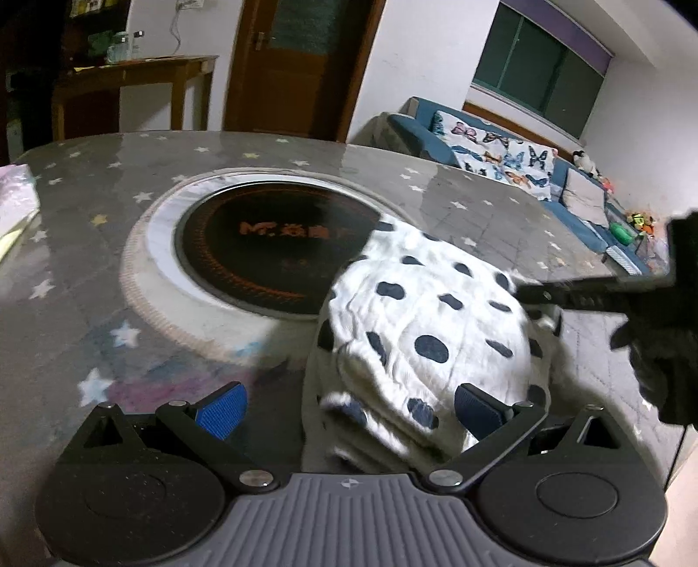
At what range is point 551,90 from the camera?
2401 mm

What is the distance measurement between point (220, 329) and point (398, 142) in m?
1.74

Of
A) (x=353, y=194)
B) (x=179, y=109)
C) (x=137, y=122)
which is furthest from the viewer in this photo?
(x=137, y=122)

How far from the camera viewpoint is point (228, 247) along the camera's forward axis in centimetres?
26.6

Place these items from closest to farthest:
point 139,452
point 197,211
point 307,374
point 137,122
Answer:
1. point 139,452
2. point 307,374
3. point 197,211
4. point 137,122

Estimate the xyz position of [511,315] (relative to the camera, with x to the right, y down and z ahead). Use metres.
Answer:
(0.124, 0.007, 0.230)

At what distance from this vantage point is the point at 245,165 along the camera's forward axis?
1.303ft

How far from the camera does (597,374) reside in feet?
0.84

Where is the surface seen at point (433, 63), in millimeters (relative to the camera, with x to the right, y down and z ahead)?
(571, -1685, 1732)

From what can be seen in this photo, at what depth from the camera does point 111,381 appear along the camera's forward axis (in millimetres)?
147

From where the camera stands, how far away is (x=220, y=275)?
239 millimetres

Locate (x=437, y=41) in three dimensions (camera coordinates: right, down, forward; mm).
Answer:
(589, -1813, 1600)

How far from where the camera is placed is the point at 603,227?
2.27m

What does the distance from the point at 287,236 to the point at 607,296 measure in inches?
11.02

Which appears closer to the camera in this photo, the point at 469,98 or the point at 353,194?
the point at 353,194

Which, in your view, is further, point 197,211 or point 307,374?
point 197,211

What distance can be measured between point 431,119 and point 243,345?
224.4cm

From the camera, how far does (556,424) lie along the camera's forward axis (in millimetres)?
77

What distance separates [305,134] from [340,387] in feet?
8.15

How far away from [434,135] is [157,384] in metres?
1.79

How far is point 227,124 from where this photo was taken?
1.86 m

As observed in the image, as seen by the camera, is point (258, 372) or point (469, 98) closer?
point (258, 372)

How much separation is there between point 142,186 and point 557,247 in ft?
2.09
